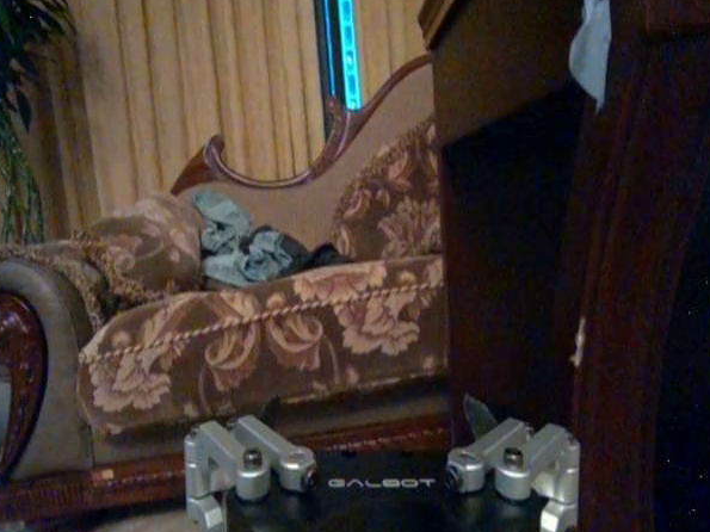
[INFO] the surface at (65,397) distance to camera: 38.1 in
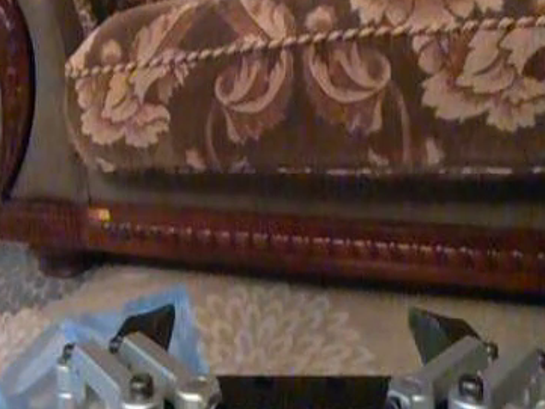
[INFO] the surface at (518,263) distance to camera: 33.7 in
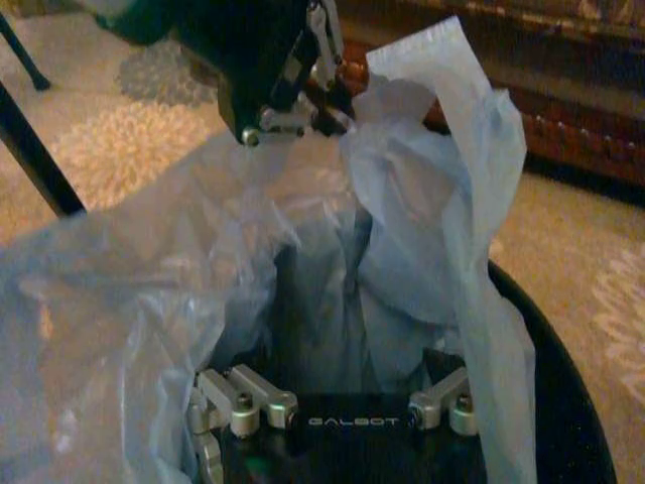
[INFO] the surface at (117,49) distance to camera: 37.6 in
